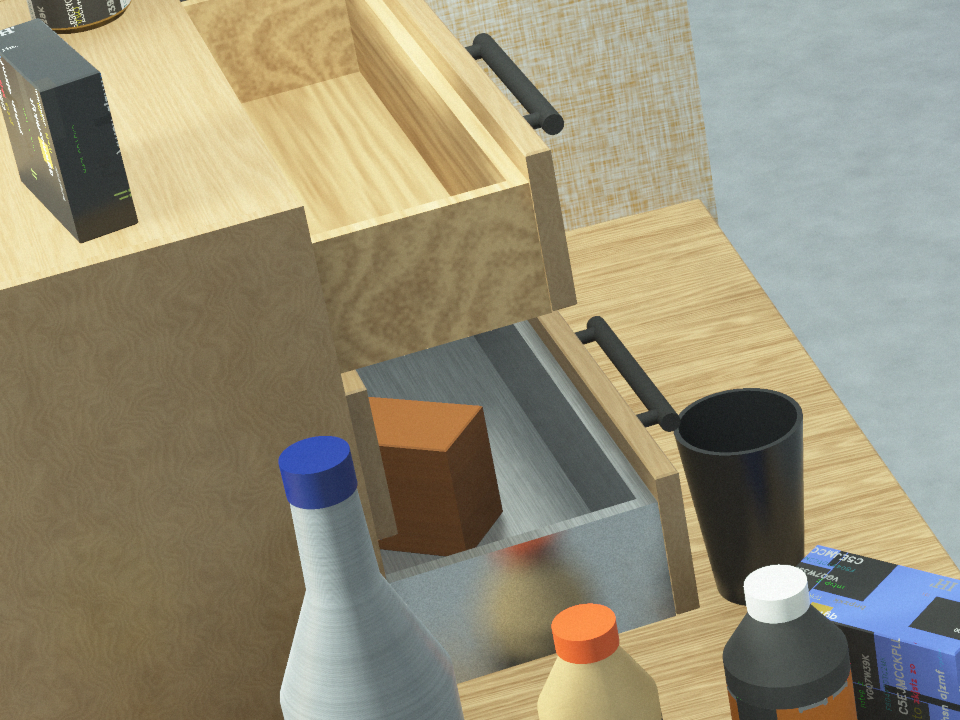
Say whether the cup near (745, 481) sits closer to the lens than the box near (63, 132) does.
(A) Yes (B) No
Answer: B
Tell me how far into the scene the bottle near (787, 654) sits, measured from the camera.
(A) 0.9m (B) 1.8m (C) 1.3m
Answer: C
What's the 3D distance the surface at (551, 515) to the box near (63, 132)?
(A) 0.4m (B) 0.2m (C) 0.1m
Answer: A
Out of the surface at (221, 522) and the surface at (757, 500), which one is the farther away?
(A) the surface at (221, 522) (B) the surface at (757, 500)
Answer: B
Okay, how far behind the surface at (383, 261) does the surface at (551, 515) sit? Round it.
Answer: 0.2m.
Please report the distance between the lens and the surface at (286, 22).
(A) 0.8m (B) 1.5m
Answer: B
